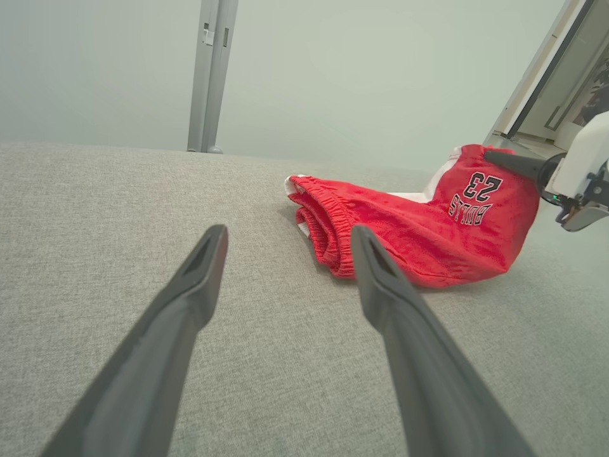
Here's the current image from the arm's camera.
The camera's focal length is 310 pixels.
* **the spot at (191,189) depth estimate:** 317 mm
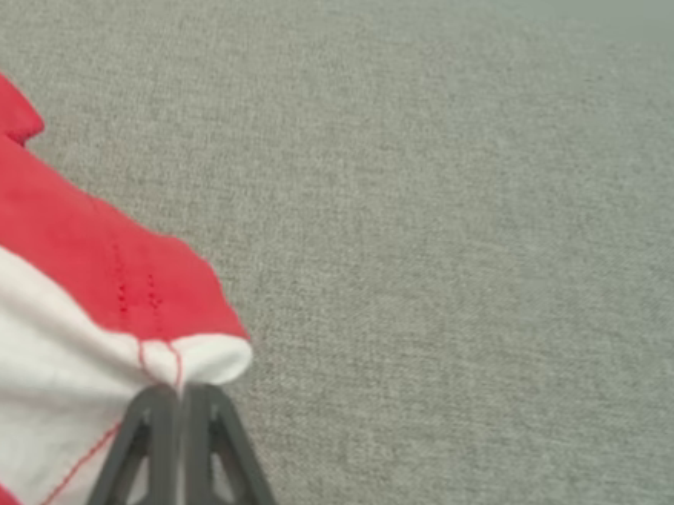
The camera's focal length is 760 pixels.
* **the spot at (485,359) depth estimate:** 185 mm
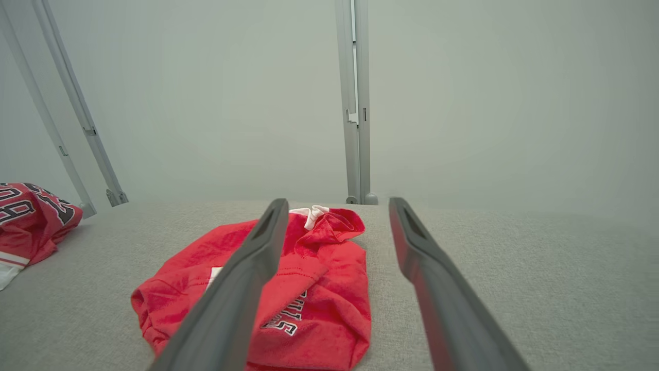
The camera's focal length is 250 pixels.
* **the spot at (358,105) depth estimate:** 701 mm
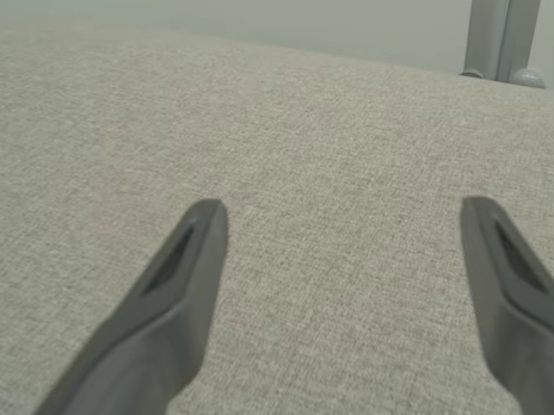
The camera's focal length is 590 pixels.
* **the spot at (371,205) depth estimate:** 233 mm
